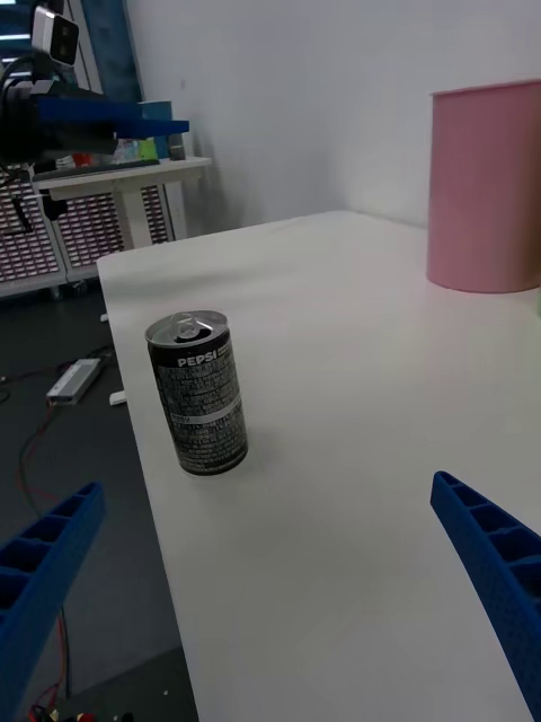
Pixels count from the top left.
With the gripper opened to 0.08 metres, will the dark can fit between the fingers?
Yes.
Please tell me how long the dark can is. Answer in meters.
I'd put the dark can at 0.110 metres.
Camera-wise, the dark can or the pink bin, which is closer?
The dark can is closer.
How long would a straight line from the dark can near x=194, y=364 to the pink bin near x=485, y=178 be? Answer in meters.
Around 0.412 metres.
